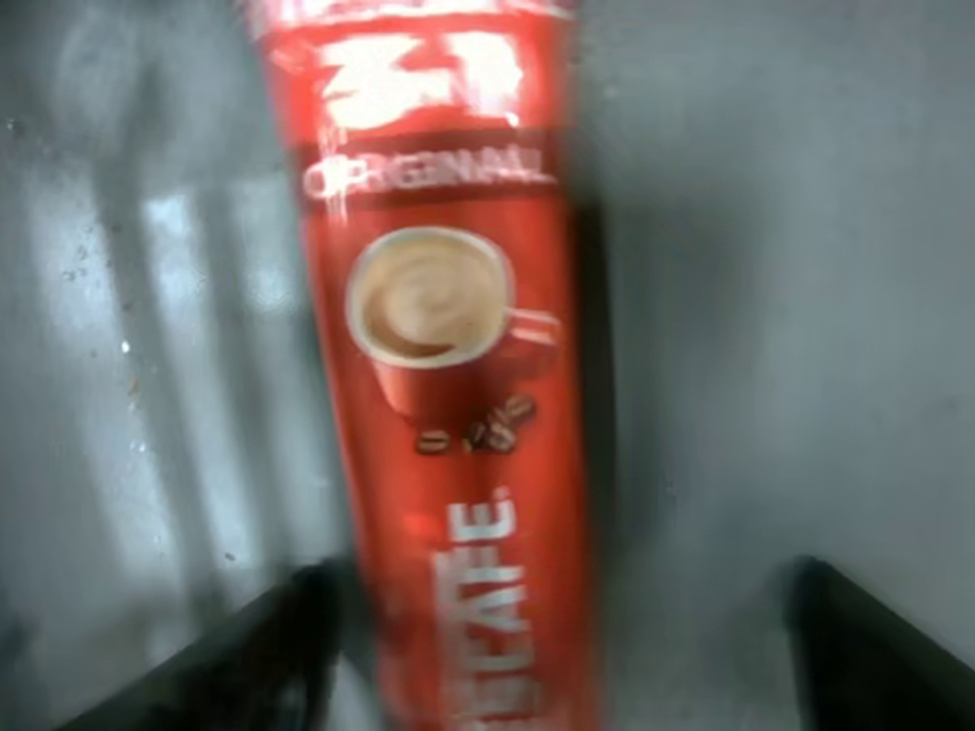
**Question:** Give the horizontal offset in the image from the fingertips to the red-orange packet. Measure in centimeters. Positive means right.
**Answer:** -1.4

